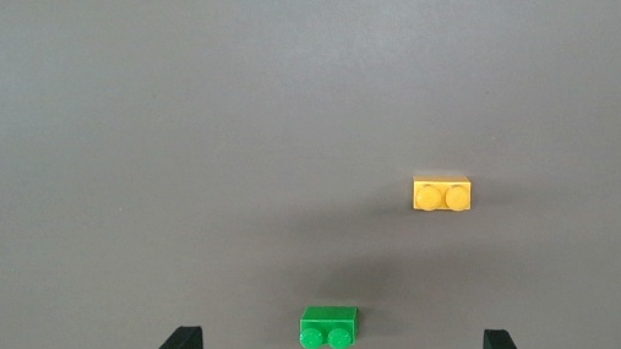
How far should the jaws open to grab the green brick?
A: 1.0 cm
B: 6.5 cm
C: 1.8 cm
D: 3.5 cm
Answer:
B
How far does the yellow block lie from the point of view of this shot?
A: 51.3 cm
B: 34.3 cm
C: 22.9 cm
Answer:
A
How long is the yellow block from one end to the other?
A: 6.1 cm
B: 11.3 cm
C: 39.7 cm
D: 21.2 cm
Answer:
A
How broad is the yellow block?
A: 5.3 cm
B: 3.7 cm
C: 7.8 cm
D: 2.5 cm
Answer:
B
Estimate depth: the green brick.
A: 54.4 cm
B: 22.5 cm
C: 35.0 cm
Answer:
A
